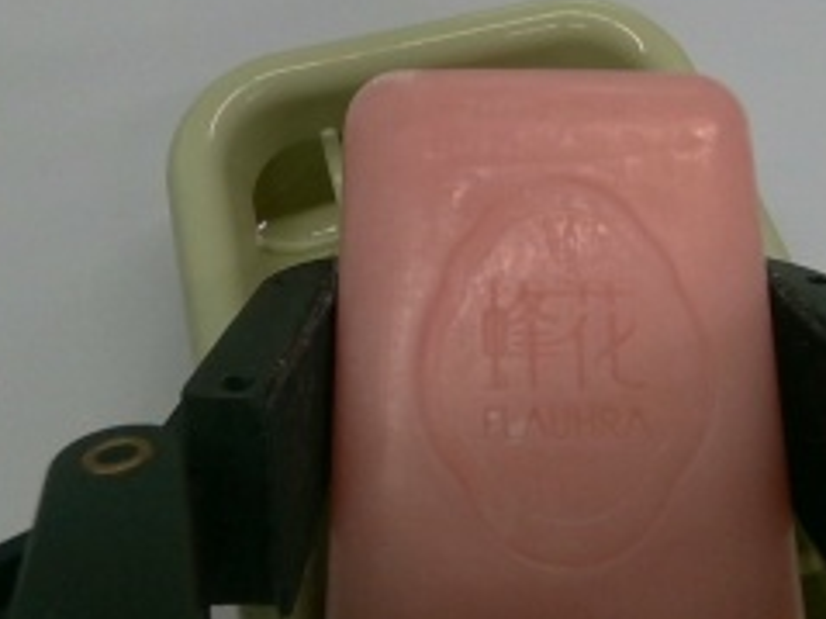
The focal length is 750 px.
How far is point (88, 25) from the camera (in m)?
0.16
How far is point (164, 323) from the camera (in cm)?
13.4
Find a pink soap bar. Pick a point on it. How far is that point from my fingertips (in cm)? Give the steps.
Where the fingertips would meet: pixel (527, 320), depth ≈ 11.4 cm
Pink soap bar: pixel (561, 520), depth ≈ 6.8 cm
Forward = object depth − fingertip depth = 6.8 − 11.4 = -4.6 cm
Right of the fingertips ≈ -0.1 cm
Down from the fingertips ≈ 1.5 cm
Distance = √(forward² + right² + down²) = √((-4.6)² + (-0.1)² + 1.5²) = 4.8 cm
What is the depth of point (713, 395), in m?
0.07
